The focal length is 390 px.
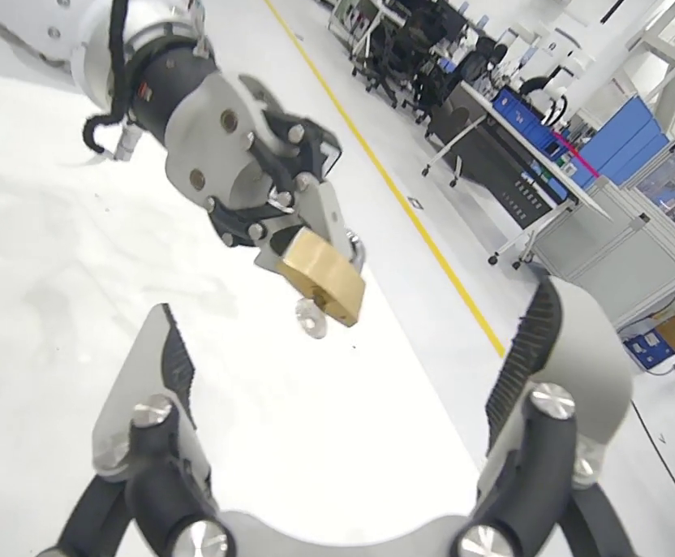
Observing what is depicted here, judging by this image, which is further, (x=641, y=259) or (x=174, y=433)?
(x=641, y=259)

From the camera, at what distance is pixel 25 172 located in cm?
39.4

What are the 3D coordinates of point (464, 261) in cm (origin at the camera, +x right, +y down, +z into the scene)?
(86.5, -10.8, 263.9)

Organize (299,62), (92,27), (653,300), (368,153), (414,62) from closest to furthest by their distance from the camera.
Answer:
(92,27)
(653,300)
(368,153)
(299,62)
(414,62)

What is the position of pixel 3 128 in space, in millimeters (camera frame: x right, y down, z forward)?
(-381, -172, 420)

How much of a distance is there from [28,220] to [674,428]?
3.491 m

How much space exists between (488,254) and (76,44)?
3015 millimetres

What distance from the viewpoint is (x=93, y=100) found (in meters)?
0.228

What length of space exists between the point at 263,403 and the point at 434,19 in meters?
5.186

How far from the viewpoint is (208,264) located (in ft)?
1.431

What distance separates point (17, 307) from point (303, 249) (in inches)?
10.75

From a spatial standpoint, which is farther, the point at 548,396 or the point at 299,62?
the point at 299,62

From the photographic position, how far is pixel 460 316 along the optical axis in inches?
83.59

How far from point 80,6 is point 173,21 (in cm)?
5.1

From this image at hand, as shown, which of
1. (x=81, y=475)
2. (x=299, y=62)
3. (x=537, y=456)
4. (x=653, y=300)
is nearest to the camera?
(x=537, y=456)

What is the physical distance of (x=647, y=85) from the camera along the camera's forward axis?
4799mm

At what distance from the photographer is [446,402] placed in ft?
5.175

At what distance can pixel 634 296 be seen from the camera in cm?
259.6

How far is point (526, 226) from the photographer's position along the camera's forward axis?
2847mm

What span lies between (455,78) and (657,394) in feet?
12.326

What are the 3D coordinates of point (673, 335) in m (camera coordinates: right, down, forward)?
(2.461, 0.416, 2.779)

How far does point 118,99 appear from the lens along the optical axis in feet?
0.695

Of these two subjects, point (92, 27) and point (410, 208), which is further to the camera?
point (410, 208)
